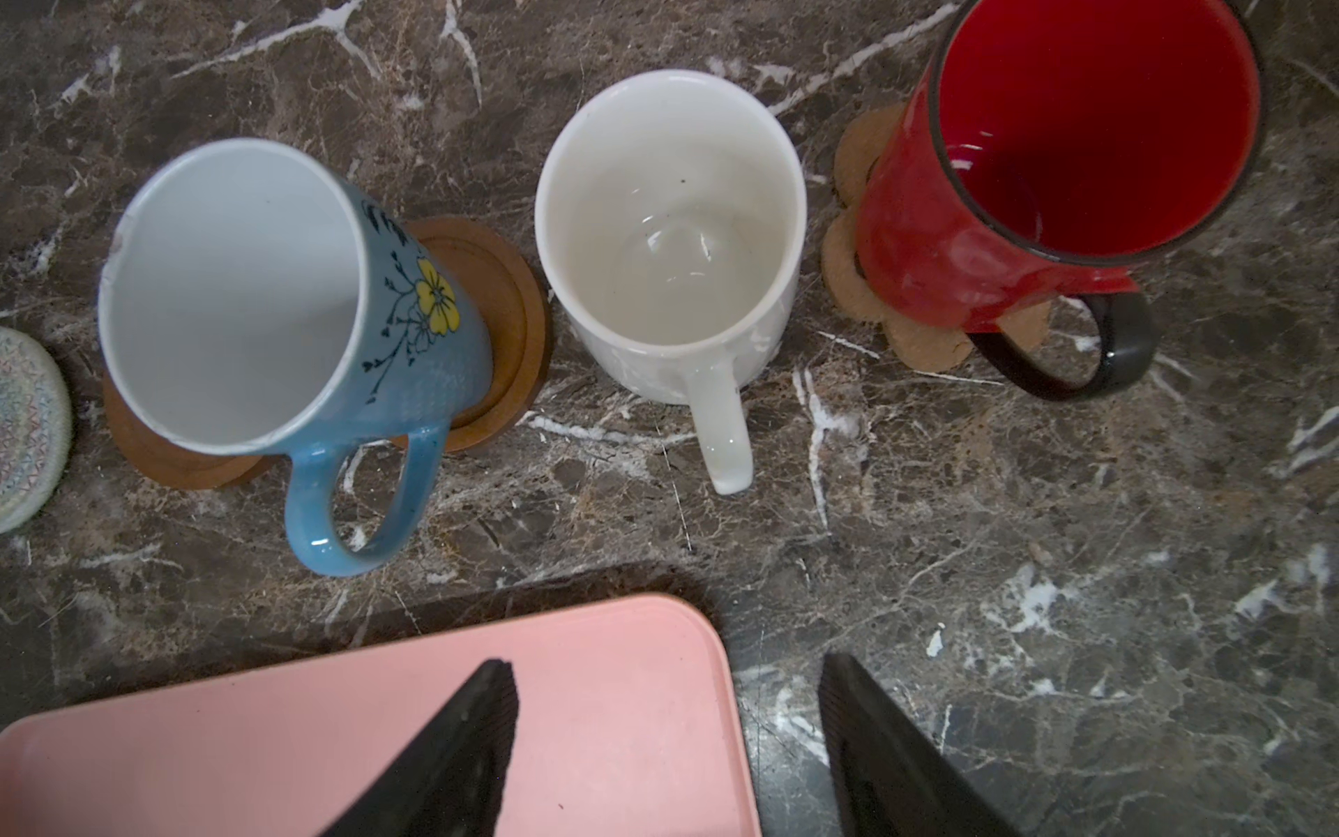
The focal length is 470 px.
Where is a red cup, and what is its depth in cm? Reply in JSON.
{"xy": [1071, 149], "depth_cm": 17.9}
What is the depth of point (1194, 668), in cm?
20.3
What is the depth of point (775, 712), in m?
0.217
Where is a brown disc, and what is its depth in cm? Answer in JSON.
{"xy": [183, 469], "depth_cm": 24.0}
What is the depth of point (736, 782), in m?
0.211
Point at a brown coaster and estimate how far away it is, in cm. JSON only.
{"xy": [932, 350], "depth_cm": 21.4}
